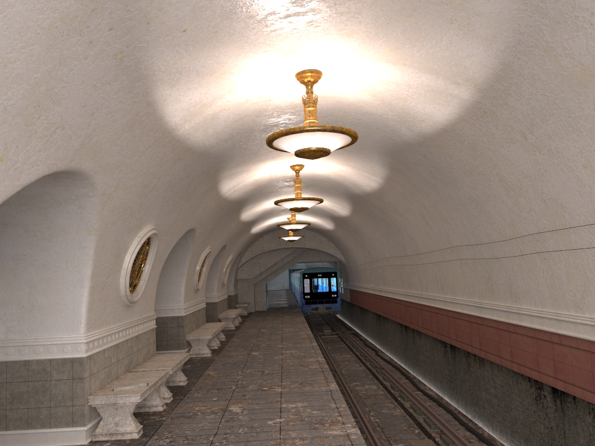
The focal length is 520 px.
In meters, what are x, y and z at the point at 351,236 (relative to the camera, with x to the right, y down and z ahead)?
(1.97, 0.49, 18.64)

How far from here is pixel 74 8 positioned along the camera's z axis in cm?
311

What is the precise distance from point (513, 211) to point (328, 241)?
723 inches

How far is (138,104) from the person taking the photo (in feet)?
15.5

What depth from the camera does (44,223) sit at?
5666 mm

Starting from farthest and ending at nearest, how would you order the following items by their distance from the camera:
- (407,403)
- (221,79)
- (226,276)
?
(226,276), (407,403), (221,79)

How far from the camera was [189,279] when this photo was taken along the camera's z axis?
41.0 feet

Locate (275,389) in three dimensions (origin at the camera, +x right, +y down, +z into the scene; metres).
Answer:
(-0.35, 2.66, 8.22)

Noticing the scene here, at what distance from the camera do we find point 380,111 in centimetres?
669

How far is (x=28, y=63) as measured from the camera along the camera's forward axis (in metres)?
3.19

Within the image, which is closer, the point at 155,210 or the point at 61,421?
the point at 61,421

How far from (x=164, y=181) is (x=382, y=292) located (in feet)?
37.1

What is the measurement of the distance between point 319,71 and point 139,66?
212 centimetres

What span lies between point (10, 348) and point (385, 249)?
35.0 ft

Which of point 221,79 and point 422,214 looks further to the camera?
point 422,214

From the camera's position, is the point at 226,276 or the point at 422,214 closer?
the point at 422,214

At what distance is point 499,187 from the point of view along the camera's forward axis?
21.2 ft

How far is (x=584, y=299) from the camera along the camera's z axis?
555 centimetres

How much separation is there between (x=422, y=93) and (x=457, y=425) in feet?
20.8

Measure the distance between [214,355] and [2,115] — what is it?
9545 millimetres

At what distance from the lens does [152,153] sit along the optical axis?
5906 millimetres

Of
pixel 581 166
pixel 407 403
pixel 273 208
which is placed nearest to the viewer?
pixel 581 166

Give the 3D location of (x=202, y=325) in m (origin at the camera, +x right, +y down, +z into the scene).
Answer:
(-2.65, 2.86, 14.38)
